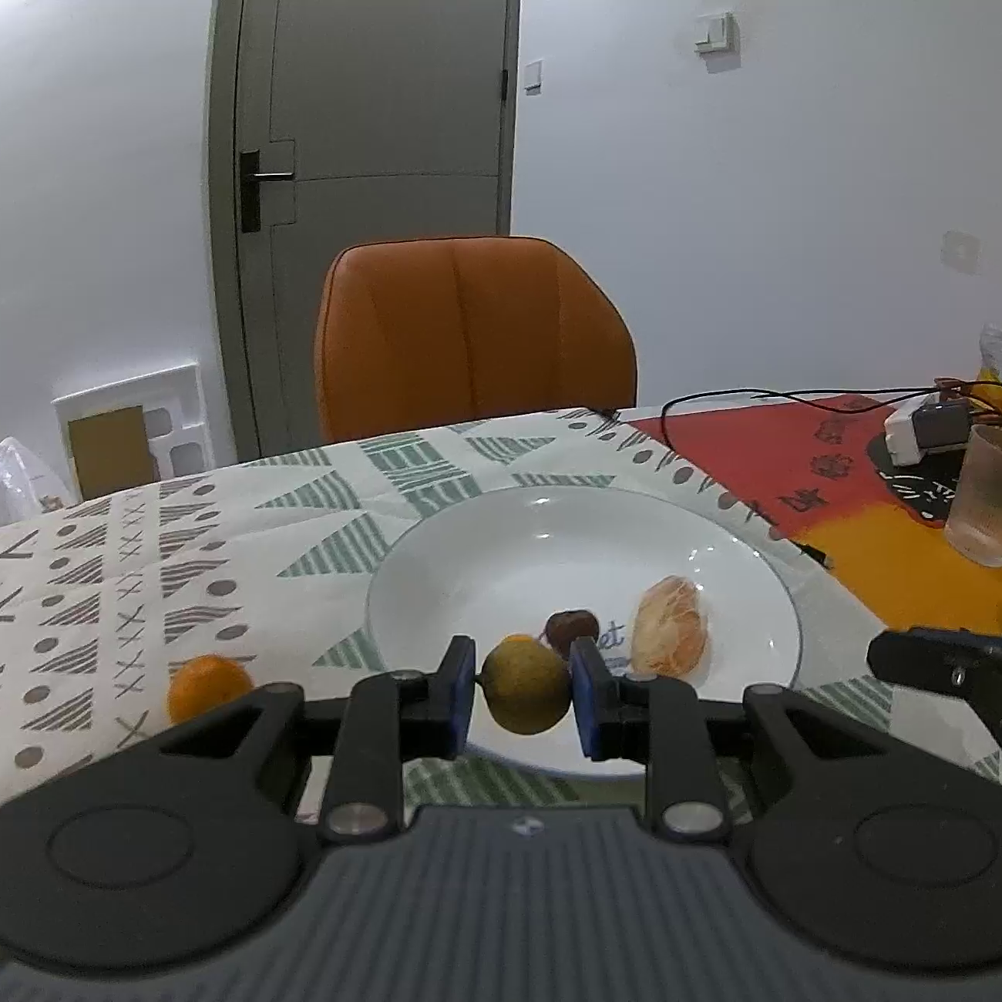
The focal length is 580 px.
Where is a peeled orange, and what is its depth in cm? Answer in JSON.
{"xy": [668, 625], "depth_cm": 26.9}
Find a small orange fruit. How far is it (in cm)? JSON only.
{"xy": [207, 686], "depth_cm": 20.4}
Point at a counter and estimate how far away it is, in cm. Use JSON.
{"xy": [146, 539], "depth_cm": 33.9}
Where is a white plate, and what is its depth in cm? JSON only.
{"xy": [454, 556], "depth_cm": 30.7}
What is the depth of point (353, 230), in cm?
140.1
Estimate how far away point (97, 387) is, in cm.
120.9
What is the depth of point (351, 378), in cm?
61.9
